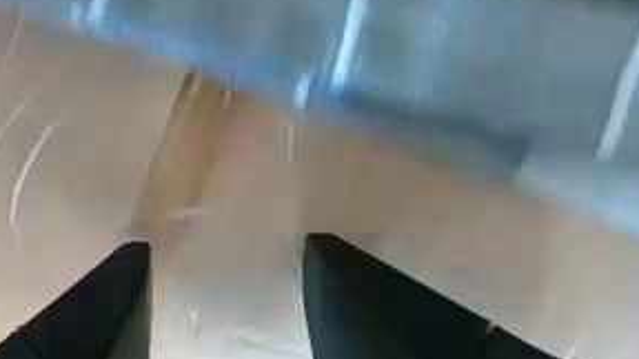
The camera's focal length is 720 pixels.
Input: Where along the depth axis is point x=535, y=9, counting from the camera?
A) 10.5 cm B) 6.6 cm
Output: A) 10.5 cm
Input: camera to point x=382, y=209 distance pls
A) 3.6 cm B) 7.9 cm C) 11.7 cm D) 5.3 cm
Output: C) 11.7 cm
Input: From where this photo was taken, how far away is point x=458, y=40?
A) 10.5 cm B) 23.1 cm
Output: A) 10.5 cm
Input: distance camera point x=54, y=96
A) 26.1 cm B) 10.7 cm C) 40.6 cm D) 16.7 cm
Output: B) 10.7 cm
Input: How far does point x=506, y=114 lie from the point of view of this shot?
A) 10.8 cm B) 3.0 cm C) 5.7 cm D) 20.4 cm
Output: A) 10.8 cm
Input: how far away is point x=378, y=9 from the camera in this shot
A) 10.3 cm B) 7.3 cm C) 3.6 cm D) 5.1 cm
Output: A) 10.3 cm
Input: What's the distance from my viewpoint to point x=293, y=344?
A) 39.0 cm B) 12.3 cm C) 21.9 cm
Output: B) 12.3 cm
